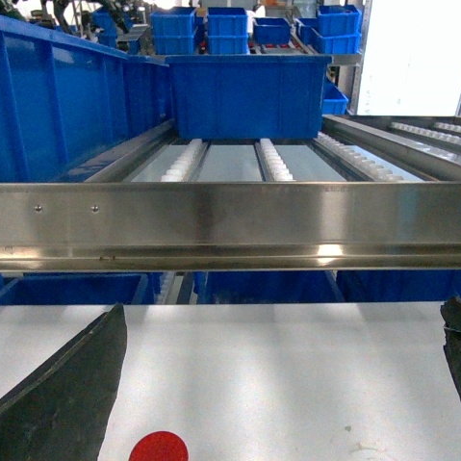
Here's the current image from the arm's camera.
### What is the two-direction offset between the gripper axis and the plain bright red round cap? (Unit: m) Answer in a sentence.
The move is 0.078 m to the left and 0.244 m down.

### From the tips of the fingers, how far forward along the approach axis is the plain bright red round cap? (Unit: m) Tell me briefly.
0.116 m forward.

